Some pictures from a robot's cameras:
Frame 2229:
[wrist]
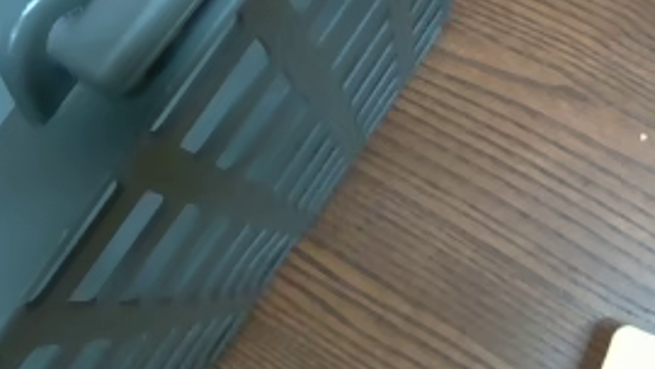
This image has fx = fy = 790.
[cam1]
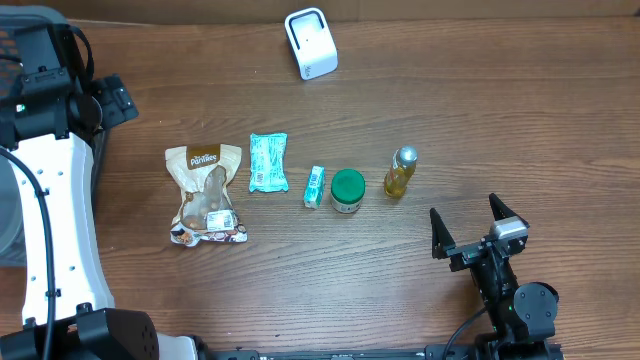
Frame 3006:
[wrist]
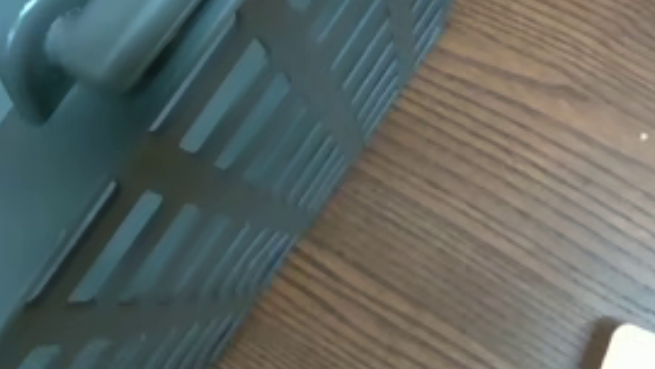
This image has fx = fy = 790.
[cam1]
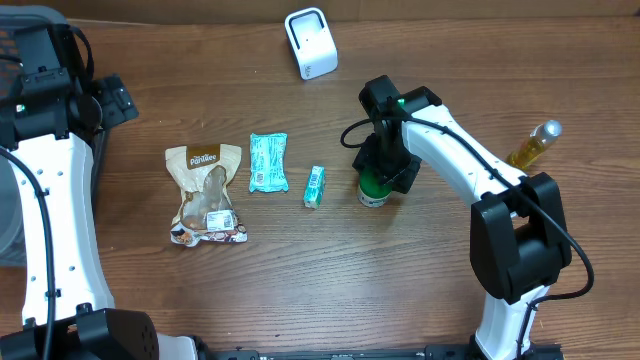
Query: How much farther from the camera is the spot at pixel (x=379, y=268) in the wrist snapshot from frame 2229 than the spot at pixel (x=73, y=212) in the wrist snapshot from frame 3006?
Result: 23.9 centimetres
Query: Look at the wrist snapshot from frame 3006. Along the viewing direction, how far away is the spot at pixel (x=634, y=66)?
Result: 35.1 centimetres
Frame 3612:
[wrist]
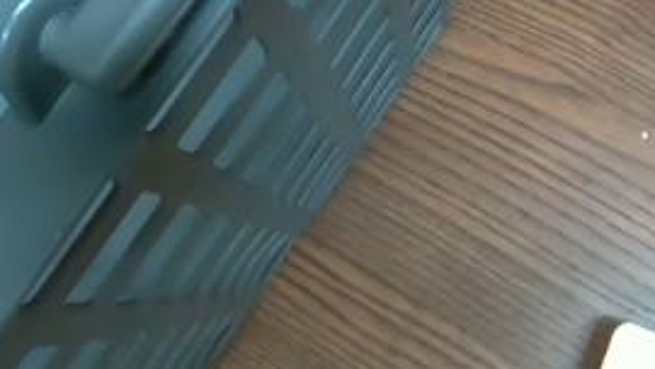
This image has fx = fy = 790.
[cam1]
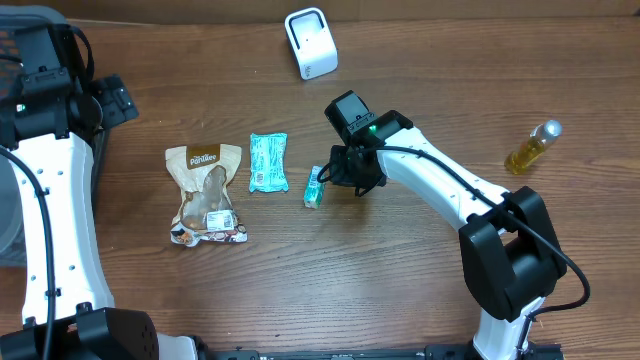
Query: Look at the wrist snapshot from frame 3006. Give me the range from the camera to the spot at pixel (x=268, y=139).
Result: 20.3 centimetres
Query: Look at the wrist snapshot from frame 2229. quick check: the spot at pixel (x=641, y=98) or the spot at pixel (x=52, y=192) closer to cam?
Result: The spot at pixel (x=52, y=192)
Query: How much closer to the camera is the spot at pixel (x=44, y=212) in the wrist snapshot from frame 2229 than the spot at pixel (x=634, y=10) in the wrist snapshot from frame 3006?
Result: 23.4 centimetres
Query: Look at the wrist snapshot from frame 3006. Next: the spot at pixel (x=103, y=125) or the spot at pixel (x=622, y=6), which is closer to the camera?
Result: The spot at pixel (x=103, y=125)
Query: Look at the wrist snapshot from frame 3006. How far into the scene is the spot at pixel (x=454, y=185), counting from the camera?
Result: 35.9 centimetres
